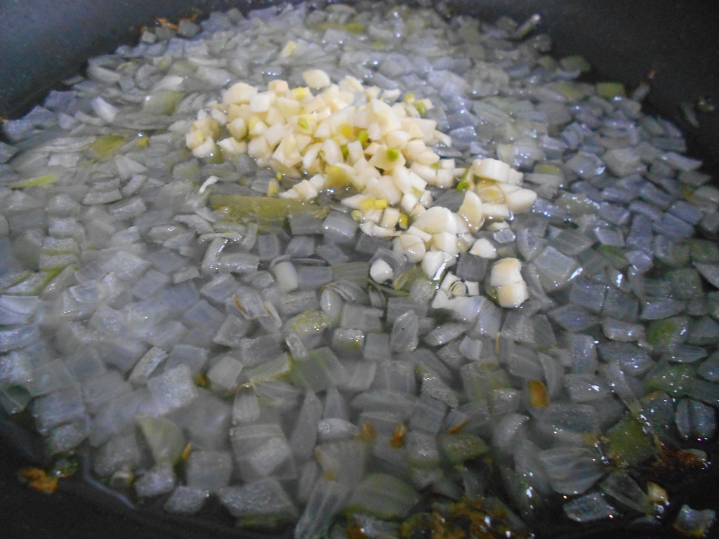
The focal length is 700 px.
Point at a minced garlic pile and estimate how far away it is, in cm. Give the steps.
Pixel: (370, 168)
Edges: (223, 92), (519, 265)
Size in the image = sqrt((519 - 223)^2 + (265 - 92)^2) = 343 px
Physical size: about 8.5 cm
Depth = focal length * physical size / size in the image = 700 * 8.5 / 343 = 17.3 cm
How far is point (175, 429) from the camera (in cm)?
13.3
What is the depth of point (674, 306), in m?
0.154
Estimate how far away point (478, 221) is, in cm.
16.6
